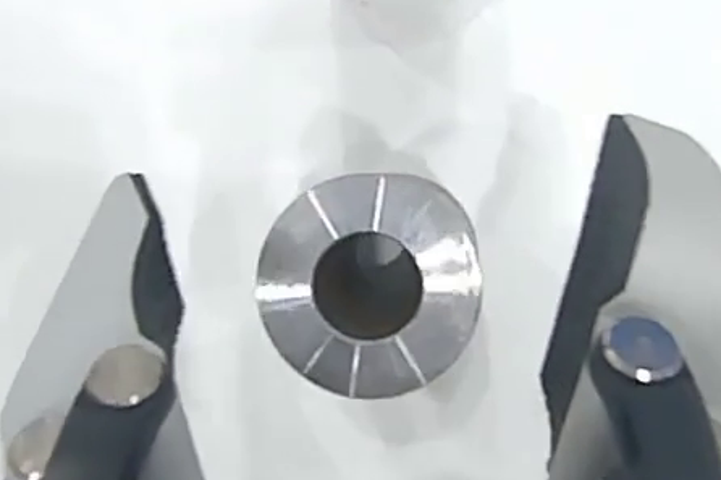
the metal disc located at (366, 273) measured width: 3.7 centimeters
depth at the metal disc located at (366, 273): 13.1 centimeters
